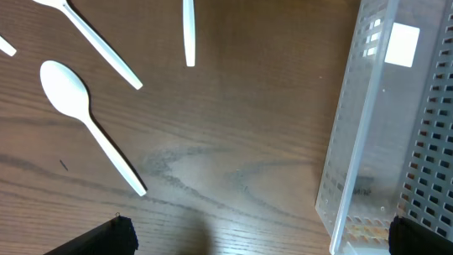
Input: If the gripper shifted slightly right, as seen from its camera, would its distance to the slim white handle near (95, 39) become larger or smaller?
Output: larger
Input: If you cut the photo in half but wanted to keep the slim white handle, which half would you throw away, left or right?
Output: right
